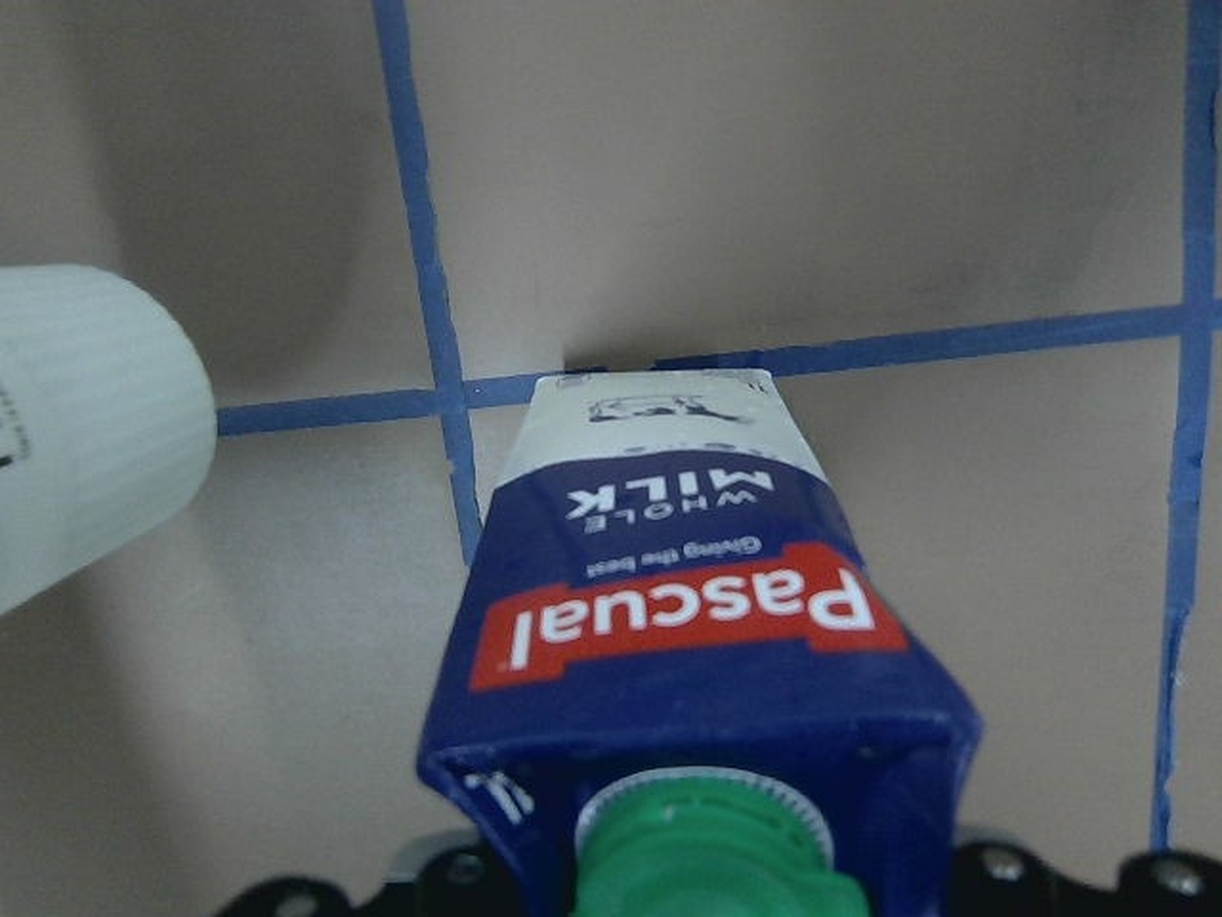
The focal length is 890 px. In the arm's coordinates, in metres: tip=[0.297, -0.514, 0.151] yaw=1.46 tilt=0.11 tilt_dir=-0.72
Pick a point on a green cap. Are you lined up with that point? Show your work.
Green cap: at (676, 841)
Going straight down, the gripper lands at: (677, 532)
Gap right in the picture ~ -0.001 m
Gap up in the picture ~ 0.023 m (measured parallel to the ground, though from here the point appears below the landing spot)
Picture right, in the arm's axes = (cos(yaw), sin(yaw)) = (cos(1.46), sin(1.46)) = (0.111, 0.994)
Picture up, in the arm's axes = (-sin(yaw), cos(yaw)) = (-0.994, 0.111)
Move = gap right * picture right + gap up * picture up = -0.001 * (0.111, 0.994) + 0.023 * (-0.994, 0.111) = (-0.023, 0.002) m
Target = tip + move = (0.297, -0.514) + (-0.023, 0.002) = (0.274, -0.512) m
Distance to move = sqrt((-0.023)**2 + 0.002**2) = 0.023 m
Lined up (within 0.02 m)? 0.023 >= 0.02, so no
